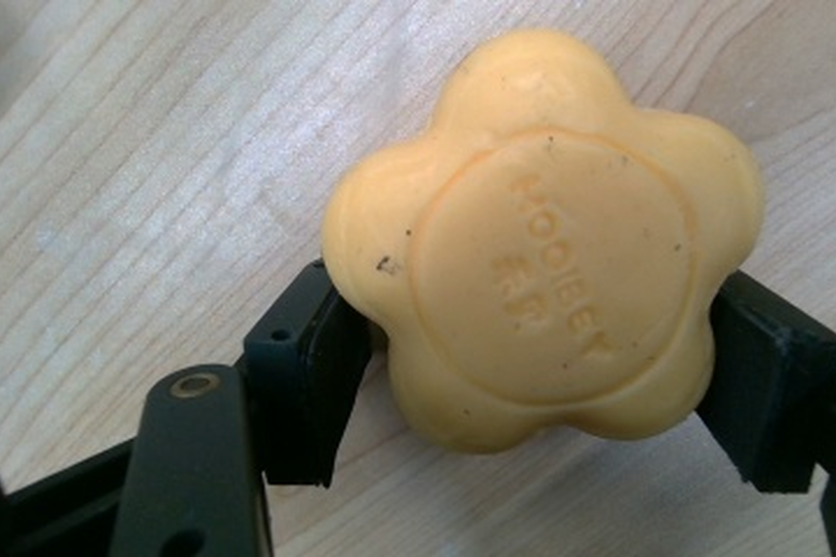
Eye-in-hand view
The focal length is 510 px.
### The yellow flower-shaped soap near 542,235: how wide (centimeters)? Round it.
About 5 centimeters.

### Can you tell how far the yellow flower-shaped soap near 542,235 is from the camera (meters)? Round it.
0.06 meters, roughly.

